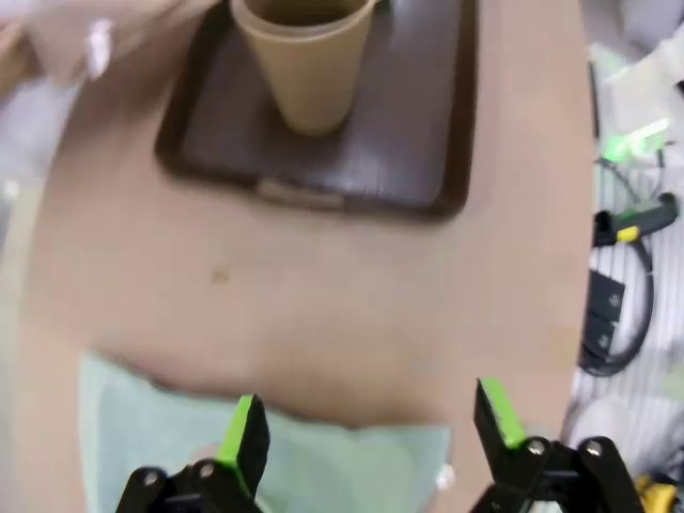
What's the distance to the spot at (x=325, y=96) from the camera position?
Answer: The spot at (x=325, y=96) has a depth from the camera of 27.3 cm.
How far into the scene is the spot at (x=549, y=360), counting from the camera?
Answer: Judging by eye, the spot at (x=549, y=360) is 33.6 cm from the camera.
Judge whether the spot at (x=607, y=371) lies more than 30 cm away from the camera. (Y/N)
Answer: Y
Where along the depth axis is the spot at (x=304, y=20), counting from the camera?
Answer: Relative to the camera, the spot at (x=304, y=20) sits at a depth of 27.4 cm.
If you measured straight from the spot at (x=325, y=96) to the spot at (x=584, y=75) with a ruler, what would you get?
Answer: In the real scene, the spot at (x=325, y=96) and the spot at (x=584, y=75) are separated by 34.0 cm, point to point.
